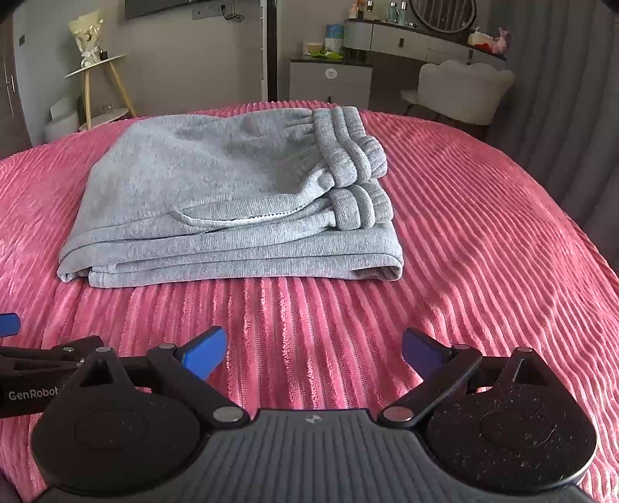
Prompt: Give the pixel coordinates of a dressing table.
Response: (x=422, y=39)

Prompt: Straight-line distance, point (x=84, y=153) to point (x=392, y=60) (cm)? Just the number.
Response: 136.3

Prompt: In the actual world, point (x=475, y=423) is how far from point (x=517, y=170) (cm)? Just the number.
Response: 56.1

